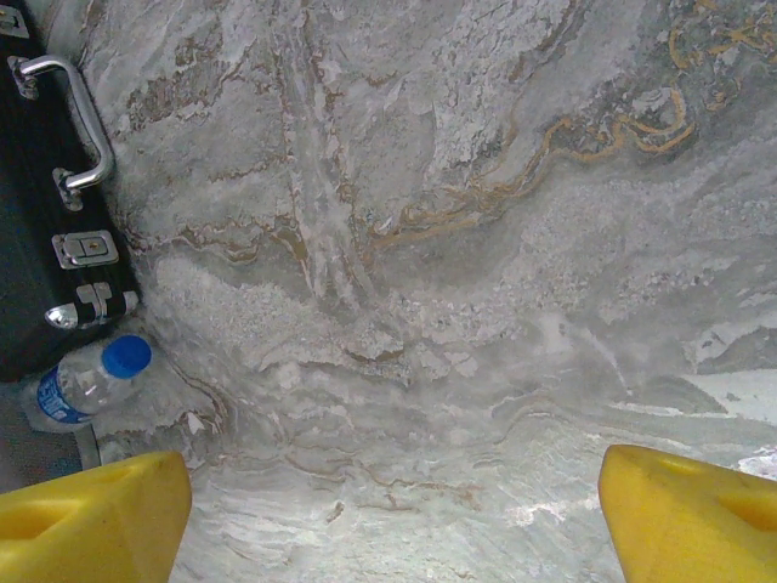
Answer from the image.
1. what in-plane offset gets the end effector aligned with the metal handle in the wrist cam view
Left 26.6 centimetres, up 7.5 centimetres.
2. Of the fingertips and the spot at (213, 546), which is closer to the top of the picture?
The fingertips.
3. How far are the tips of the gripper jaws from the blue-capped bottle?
About 36.2 centimetres.
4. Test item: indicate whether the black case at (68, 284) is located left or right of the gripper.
Left.
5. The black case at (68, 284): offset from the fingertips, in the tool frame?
Left 23.3 centimetres, down 6.8 centimetres, forward 24.1 centimetres.
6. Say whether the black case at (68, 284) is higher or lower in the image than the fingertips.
Higher.
